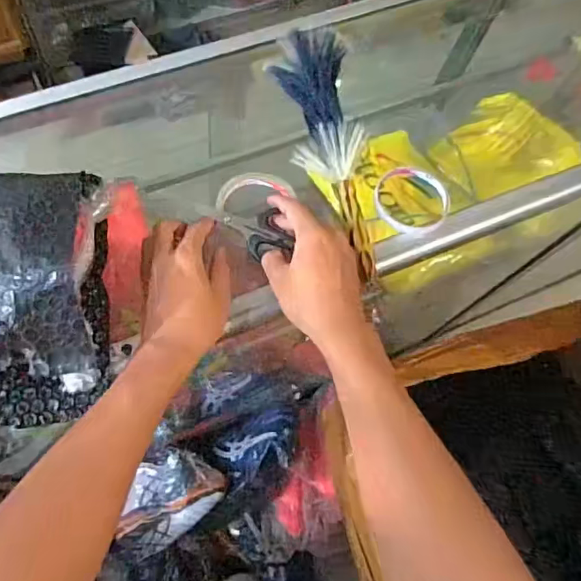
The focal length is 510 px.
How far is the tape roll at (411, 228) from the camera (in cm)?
57.0
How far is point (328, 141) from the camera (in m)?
0.543
